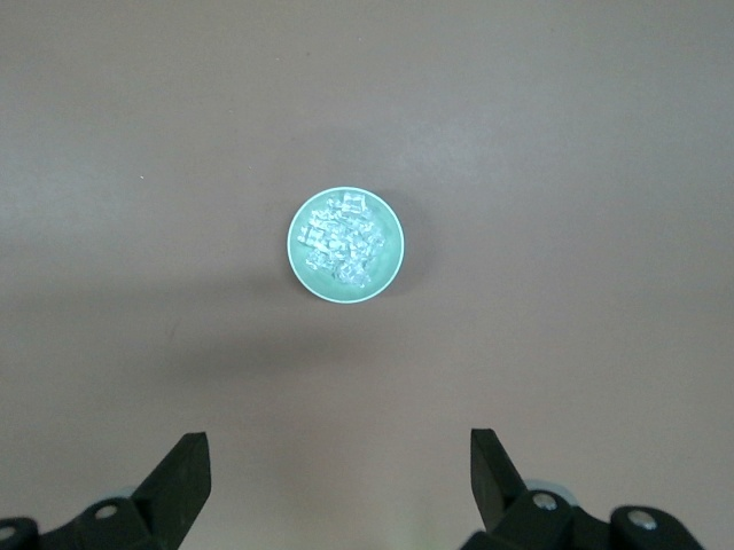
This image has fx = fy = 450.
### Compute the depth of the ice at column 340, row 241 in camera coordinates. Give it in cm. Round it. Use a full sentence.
The ice at column 340, row 241 has a depth from the camera of 54 cm.

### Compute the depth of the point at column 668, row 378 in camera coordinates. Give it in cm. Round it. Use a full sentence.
The point at column 668, row 378 has a depth from the camera of 59 cm.

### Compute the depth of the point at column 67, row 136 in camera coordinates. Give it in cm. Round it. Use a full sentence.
The point at column 67, row 136 has a depth from the camera of 55 cm.

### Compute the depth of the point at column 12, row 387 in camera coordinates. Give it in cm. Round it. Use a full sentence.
The point at column 12, row 387 has a depth from the camera of 60 cm.

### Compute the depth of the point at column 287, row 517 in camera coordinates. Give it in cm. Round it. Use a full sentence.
The point at column 287, row 517 has a depth from the camera of 63 cm.

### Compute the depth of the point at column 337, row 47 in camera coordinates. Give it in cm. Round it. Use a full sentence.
The point at column 337, row 47 has a depth from the camera of 53 cm.

